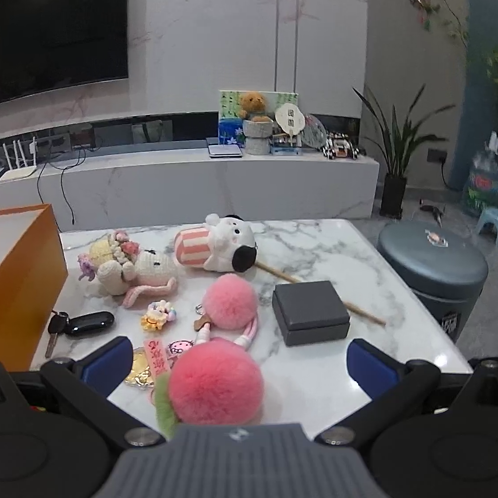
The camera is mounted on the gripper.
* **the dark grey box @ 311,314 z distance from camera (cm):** 34.8
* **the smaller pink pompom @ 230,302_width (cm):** 5.6
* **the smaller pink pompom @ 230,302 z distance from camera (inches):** 14.0
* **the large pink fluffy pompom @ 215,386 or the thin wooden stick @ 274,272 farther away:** thin wooden stick
